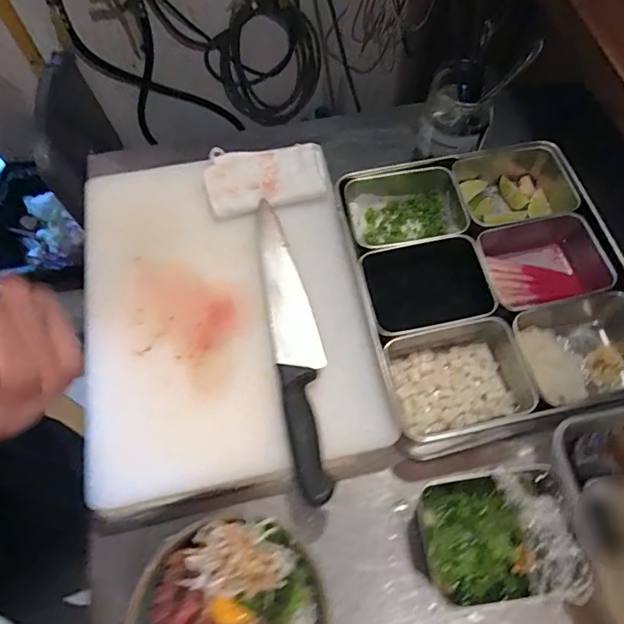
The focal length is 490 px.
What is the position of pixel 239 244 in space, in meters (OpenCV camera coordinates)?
(-0.086, -0.079, 0.583)

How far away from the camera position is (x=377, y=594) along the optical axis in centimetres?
46.7

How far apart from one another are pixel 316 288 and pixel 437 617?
34.5 cm

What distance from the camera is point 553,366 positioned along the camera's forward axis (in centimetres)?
53.6

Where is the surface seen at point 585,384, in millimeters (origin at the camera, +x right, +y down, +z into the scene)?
(315, 84, 553)

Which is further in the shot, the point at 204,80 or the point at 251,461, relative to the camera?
the point at 204,80

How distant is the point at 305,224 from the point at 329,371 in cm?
18.3

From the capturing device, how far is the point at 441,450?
0.51 meters

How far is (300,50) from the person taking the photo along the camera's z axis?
1176 millimetres

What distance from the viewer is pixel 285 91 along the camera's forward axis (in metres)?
1.26

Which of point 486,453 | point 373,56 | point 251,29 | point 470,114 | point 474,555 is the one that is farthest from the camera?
point 373,56

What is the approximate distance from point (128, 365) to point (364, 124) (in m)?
0.49

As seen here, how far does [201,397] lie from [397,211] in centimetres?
35.0

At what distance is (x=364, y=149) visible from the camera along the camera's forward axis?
0.74m

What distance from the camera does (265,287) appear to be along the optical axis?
1.813ft

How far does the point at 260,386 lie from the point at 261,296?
0.11m

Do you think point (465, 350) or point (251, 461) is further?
point (465, 350)

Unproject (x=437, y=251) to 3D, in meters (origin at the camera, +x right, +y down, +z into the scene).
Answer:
(0.147, -0.070, 0.568)

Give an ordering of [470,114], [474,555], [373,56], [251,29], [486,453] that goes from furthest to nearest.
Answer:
[373,56] > [251,29] > [470,114] > [486,453] > [474,555]

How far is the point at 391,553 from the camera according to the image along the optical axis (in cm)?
47.8

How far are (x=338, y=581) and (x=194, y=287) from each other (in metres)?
0.34

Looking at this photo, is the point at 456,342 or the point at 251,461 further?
the point at 456,342

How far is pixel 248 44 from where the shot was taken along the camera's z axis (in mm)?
1164
